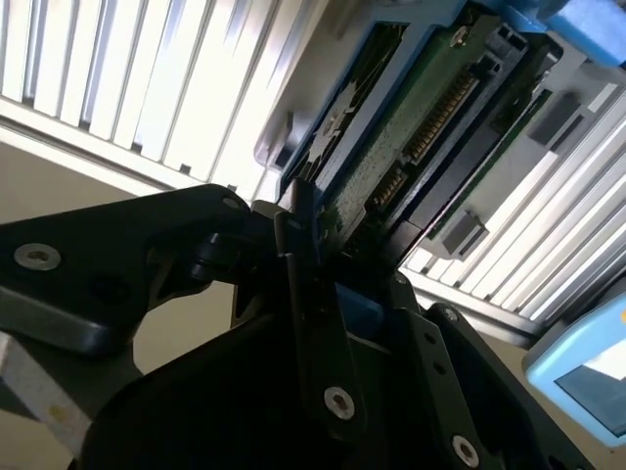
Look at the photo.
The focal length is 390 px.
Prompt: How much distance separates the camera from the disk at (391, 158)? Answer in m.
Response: About 0.119 m.

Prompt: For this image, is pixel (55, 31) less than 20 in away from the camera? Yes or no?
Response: Yes.

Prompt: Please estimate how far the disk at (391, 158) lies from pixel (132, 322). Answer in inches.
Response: About 3.4 in.

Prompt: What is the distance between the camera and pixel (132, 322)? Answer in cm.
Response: About 6.9 cm.

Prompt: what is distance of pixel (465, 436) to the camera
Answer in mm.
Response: About 73 mm.

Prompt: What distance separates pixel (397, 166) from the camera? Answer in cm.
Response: About 11.8 cm.

